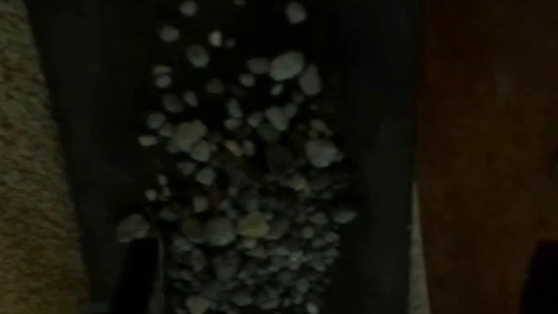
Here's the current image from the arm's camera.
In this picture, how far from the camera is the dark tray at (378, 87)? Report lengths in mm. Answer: 185 millimeters
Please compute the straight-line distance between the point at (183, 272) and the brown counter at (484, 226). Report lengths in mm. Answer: 98 millimeters
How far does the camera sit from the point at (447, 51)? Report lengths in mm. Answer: 201 millimeters
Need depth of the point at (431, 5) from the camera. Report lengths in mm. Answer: 196 millimeters
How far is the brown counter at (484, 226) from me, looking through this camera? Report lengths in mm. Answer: 224 millimeters
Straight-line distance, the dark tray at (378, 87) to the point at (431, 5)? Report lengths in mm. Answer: 30 millimeters
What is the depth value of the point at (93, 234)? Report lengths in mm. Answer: 205 millimeters
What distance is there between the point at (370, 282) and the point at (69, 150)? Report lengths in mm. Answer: 100 millimeters
